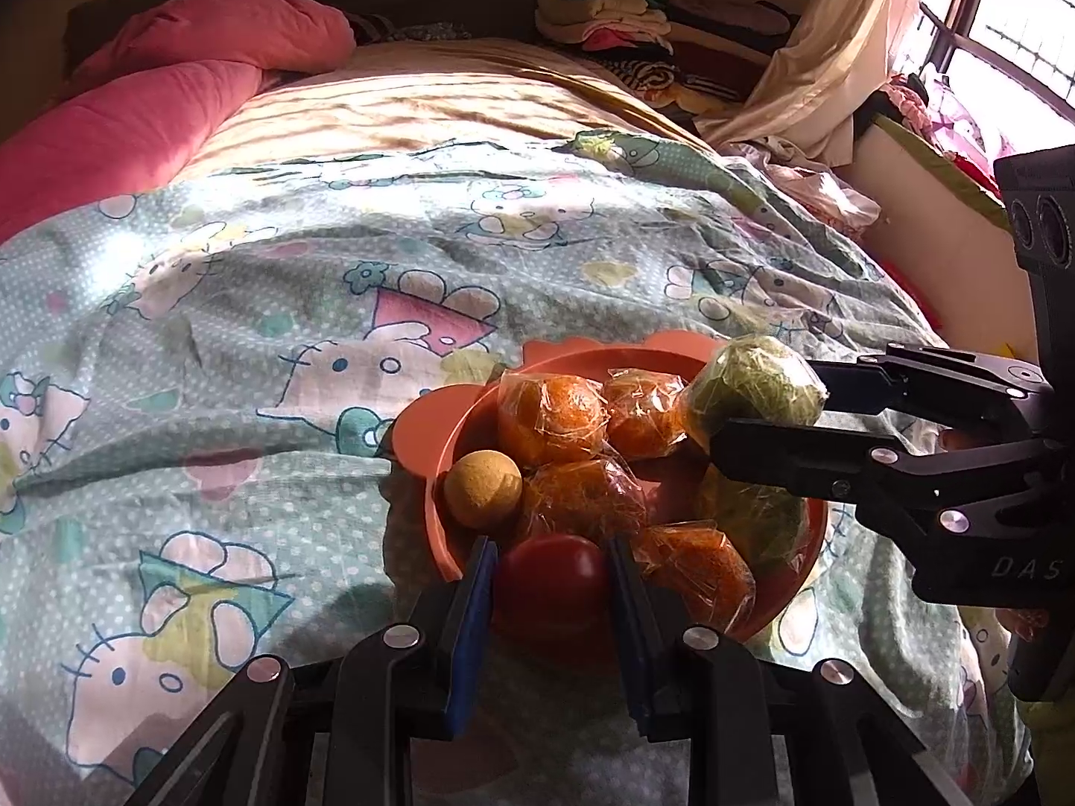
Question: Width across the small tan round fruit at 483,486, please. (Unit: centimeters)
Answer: 2.7 cm

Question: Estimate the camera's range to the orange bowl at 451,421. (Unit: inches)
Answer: 6.6 in

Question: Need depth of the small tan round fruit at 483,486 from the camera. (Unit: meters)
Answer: 0.147 m

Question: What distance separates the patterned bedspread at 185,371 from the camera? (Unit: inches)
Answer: 6.4 in

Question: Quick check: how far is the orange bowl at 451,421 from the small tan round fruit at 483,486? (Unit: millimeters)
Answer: 34 mm

